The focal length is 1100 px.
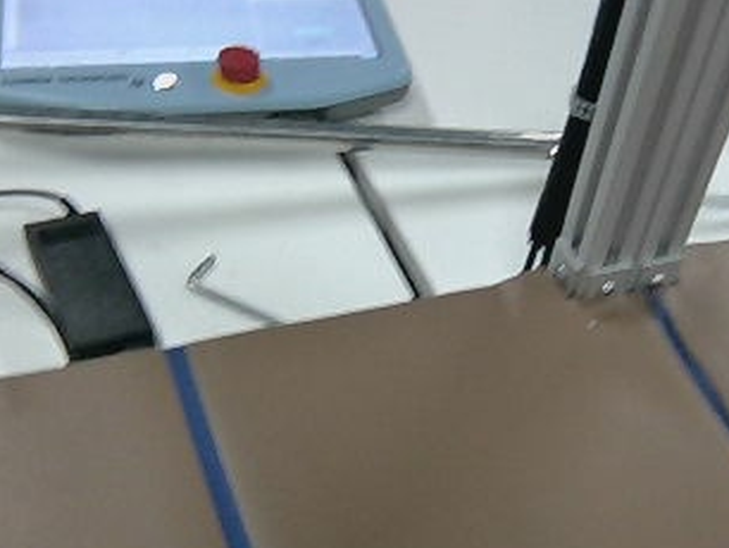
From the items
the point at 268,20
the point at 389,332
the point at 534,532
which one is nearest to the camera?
the point at 534,532

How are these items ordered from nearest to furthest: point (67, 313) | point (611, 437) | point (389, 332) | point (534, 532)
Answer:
1. point (534, 532)
2. point (611, 437)
3. point (389, 332)
4. point (67, 313)

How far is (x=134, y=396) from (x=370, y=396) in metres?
0.108

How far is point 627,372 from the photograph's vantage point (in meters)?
0.548

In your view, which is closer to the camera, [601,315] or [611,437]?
[611,437]

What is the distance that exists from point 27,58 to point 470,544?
1.580ft

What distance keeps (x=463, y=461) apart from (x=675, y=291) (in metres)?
0.172

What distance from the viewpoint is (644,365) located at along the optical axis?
1.811ft

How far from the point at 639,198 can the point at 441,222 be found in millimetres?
215

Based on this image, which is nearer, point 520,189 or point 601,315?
point 601,315

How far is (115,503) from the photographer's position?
0.470 metres

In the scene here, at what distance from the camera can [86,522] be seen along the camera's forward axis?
463 mm

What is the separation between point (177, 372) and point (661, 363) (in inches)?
9.47

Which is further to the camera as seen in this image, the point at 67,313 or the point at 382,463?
the point at 67,313

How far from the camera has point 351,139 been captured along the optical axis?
73.0 centimetres

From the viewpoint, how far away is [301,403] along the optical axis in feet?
1.696

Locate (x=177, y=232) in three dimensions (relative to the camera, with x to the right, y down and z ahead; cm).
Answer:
(-11.5, -2.5, 69.8)

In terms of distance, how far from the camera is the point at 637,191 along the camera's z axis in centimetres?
52.6

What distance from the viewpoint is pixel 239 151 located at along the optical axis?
762 mm

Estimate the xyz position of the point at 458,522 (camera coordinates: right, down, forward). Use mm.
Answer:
(41, 109, 477)

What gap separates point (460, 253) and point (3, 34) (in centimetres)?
35.2

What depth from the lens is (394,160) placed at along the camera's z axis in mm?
774

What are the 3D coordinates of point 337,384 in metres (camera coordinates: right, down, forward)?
(-0.013, 0.053, 0.526)
